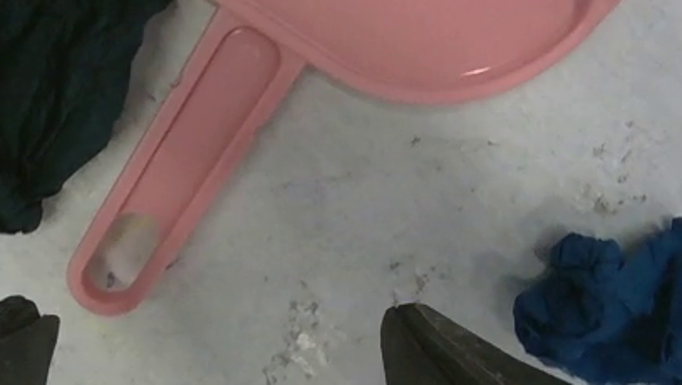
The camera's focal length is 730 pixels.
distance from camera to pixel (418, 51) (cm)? 17.4 cm
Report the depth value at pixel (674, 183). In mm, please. 192 mm
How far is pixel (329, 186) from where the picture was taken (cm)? 18.2 cm
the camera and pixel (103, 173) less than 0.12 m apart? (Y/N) N
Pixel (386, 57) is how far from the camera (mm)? 173 mm
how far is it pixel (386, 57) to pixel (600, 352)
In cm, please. 8.8 cm
